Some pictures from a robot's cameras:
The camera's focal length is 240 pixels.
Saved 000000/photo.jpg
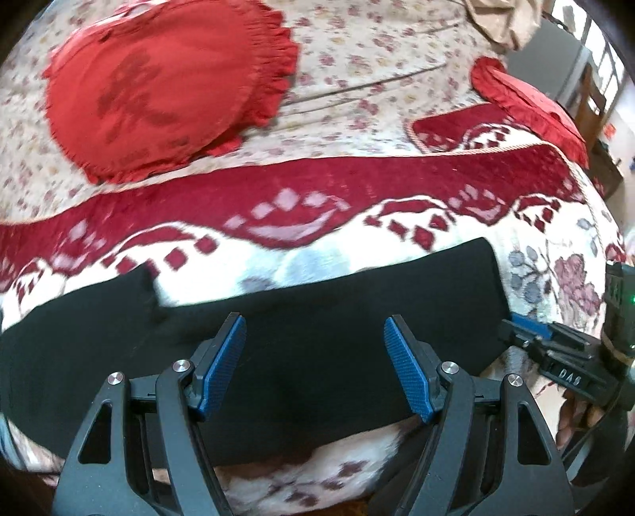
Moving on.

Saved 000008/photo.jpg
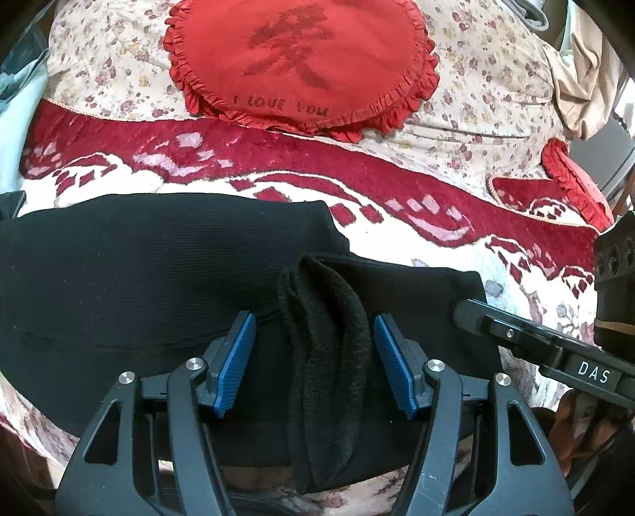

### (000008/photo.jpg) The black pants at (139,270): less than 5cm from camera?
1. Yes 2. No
2. No

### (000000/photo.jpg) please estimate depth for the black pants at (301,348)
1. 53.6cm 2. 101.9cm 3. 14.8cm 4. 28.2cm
3. 14.8cm

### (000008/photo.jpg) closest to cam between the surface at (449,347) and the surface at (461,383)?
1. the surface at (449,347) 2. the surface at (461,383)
2. the surface at (461,383)

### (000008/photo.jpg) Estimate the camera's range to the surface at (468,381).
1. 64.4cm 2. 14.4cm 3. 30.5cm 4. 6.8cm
4. 6.8cm

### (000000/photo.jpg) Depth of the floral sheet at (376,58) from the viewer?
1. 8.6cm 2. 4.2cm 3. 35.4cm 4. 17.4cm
3. 35.4cm

